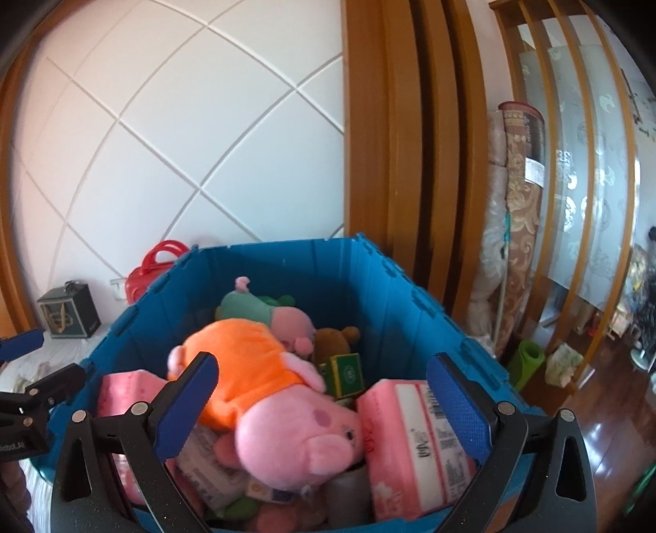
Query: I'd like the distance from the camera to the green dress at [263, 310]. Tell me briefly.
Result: Maybe 42.0 cm.
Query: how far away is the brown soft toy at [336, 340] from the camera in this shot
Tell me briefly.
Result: Looks like 47.9 cm.
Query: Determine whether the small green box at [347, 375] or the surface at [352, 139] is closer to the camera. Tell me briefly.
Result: The small green box at [347, 375] is closer to the camera.
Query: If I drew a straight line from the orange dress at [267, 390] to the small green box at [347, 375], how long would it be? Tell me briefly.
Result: 13.9 cm
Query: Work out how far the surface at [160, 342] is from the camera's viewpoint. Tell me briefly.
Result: Roughly 30.5 cm from the viewpoint.
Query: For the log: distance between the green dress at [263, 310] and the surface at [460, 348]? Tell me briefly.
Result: About 31.4 cm, straight-line.
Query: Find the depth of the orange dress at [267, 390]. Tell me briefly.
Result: 18.1 cm or so.
